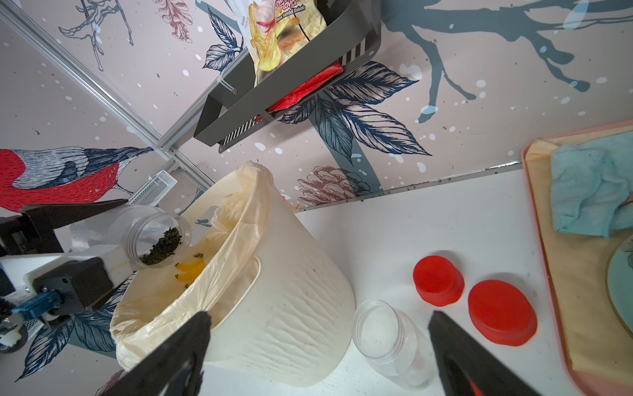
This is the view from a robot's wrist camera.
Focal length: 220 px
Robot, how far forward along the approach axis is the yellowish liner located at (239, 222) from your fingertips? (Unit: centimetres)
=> Projected onto the approach axis, the distance from the fingertips to the yellowish liner located at (239, 222) comes to 14.2cm.
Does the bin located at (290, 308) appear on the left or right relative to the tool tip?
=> In the photo, the bin located at (290, 308) is found to the left of the gripper.
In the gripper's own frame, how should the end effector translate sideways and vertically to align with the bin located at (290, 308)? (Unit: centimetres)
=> To center the bin located at (290, 308) on the tool axis, the gripper moves 3.7cm left and 16.9cm down.
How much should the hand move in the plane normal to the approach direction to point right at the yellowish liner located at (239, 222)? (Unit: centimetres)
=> To line the gripper up with the yellowish liner located at (239, 222) in its own frame, it should move 8.7cm left and 4.5cm down.
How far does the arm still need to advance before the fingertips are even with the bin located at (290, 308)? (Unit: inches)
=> Only counting the approach direction, the bin located at (290, 308) is forward of the fingertip plane by 5.5in.
